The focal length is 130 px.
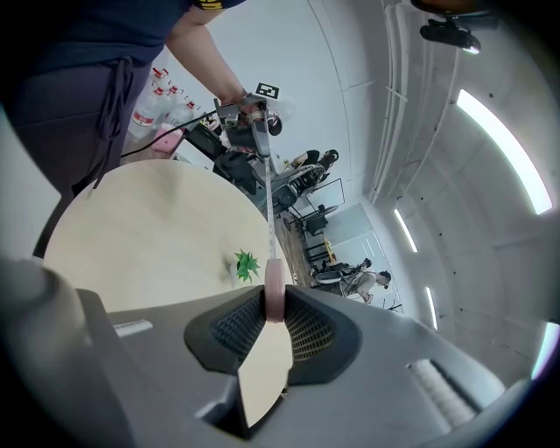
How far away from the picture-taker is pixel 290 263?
275.7 centimetres

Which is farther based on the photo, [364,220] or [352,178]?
[364,220]

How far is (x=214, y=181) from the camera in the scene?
1.823 feet

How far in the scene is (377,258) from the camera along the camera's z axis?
3.586m

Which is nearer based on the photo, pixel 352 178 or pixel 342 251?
pixel 352 178

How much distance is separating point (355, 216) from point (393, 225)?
1.317m

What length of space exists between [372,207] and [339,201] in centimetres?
159.9

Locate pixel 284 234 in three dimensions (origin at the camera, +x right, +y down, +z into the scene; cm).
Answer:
(15.1, 32.8, 322.5)

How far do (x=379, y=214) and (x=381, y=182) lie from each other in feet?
5.117

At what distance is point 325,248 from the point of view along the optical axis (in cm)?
422.9

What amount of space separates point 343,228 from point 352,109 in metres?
3.605

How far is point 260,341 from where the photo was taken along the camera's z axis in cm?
38.9

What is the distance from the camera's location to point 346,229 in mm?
4306

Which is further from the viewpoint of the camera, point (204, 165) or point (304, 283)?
point (304, 283)

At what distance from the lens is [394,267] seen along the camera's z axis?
3244 millimetres

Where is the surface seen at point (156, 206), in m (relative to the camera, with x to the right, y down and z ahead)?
(-0.336, -0.043, 0.285)

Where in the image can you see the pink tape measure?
(273, 302)

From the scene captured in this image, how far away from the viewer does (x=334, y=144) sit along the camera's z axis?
7.195 feet
